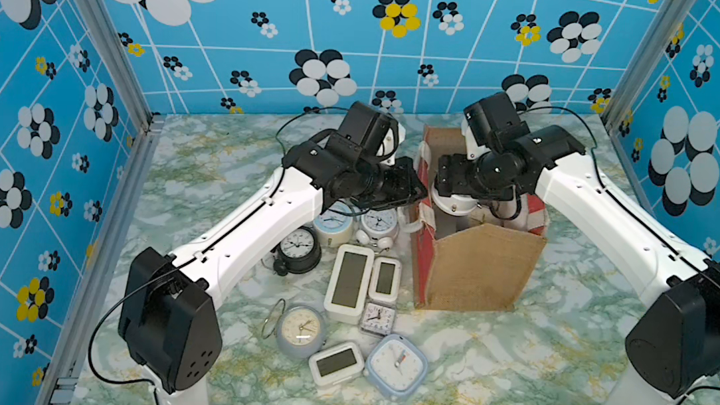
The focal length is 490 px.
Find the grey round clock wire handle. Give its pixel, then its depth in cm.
(299, 329), 84.7 cm
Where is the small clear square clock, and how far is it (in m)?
(376, 319), 0.881 m
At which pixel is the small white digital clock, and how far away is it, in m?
(384, 286), 0.916 m
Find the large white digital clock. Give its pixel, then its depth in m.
(347, 297), 0.891 m
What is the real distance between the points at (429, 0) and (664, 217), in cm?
69.7
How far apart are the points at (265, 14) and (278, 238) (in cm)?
65.2
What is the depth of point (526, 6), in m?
1.04
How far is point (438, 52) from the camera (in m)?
1.13
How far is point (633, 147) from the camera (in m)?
1.18
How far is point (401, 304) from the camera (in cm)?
92.3
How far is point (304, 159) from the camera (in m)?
0.60
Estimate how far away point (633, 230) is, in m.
0.50
